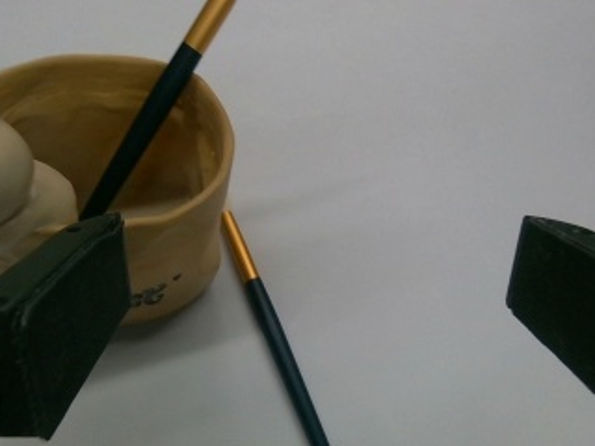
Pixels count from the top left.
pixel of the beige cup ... (164, 186)
